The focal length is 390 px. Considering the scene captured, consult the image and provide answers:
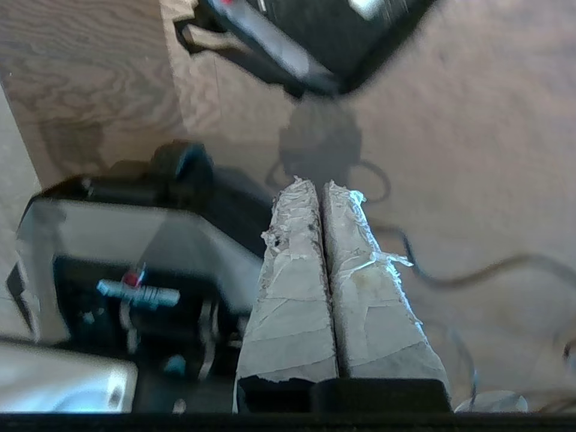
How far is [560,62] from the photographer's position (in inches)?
19.94

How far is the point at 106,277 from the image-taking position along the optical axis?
22.33 inches

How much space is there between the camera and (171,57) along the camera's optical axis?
624 mm

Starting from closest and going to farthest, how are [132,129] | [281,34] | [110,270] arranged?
[281,34] → [110,270] → [132,129]

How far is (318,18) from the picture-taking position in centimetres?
42.1

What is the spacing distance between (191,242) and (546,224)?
56.2 centimetres

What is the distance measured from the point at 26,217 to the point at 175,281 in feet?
0.74

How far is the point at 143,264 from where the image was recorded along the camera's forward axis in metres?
0.53

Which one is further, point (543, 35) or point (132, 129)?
point (132, 129)

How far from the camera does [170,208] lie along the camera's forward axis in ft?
1.56

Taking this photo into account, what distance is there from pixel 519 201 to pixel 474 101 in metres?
0.18

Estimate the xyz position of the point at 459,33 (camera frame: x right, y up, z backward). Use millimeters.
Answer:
(229, 244, -517)

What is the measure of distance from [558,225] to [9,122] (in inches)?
40.30

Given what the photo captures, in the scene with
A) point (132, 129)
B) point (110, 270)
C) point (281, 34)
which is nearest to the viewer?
point (281, 34)

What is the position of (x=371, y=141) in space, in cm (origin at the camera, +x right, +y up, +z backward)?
(13.4, 11.8, -62.2)

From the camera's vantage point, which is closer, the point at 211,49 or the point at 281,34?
the point at 281,34

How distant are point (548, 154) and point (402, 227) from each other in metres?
0.24

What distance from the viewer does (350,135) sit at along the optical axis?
0.62 meters

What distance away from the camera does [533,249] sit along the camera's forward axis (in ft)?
2.15

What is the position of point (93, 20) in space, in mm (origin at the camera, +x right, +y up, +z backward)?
(-317, 317, -620)

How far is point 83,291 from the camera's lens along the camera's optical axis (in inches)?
24.14

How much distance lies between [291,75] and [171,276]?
1.011 ft

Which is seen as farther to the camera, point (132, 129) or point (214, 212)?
point (132, 129)
